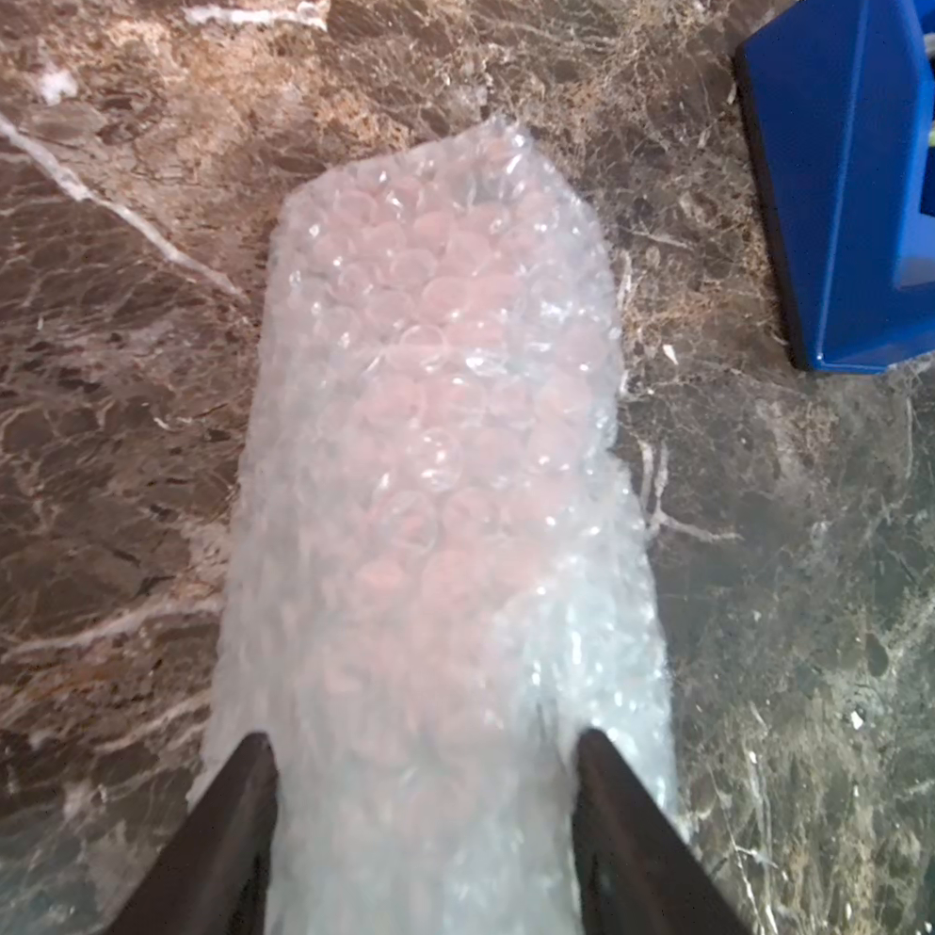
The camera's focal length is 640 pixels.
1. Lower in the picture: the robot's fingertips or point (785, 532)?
The robot's fingertips.
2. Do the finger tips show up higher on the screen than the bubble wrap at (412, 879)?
Yes.
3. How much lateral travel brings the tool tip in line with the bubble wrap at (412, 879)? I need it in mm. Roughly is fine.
Left 1mm.
